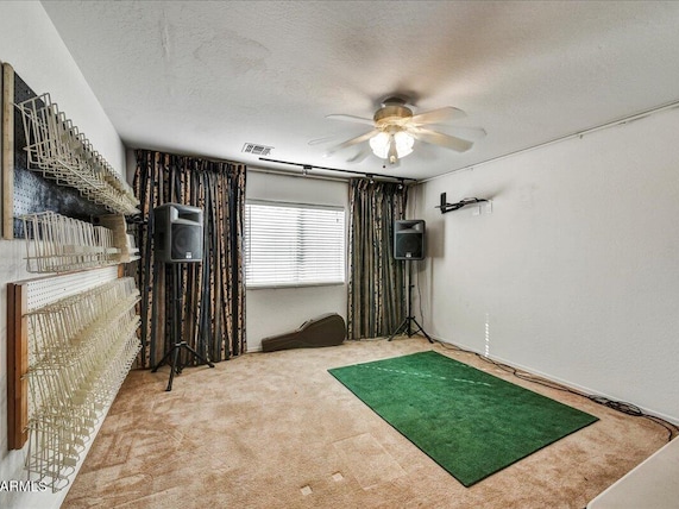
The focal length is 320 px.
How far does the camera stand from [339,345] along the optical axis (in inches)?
169

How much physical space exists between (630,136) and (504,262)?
1556 mm

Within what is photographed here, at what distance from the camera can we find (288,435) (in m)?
2.17

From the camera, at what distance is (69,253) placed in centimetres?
134

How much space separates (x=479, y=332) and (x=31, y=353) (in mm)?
4012

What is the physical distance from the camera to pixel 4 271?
1.10 metres

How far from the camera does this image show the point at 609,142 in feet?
8.79

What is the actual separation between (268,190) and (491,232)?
9.29ft

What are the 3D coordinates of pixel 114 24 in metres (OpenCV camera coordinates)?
(-1.07, -1.10, 1.51)

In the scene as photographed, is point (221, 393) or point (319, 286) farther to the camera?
point (319, 286)

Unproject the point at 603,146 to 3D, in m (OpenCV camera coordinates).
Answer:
(2.29, -0.93, 2.72)

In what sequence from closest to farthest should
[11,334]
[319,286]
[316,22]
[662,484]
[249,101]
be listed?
[662,484]
[11,334]
[316,22]
[249,101]
[319,286]

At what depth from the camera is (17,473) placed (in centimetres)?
119

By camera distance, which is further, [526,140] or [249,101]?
[526,140]

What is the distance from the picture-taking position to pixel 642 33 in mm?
1548

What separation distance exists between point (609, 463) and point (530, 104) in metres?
2.40

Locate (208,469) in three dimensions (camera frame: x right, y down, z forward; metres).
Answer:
(-0.76, 1.25, 1.83)

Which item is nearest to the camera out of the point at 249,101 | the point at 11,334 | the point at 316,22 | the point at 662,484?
the point at 662,484

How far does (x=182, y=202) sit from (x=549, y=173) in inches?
152

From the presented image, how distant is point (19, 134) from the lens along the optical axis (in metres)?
1.18

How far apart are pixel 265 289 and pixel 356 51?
3061mm

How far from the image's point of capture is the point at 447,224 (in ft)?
14.6

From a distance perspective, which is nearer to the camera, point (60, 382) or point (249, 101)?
point (60, 382)
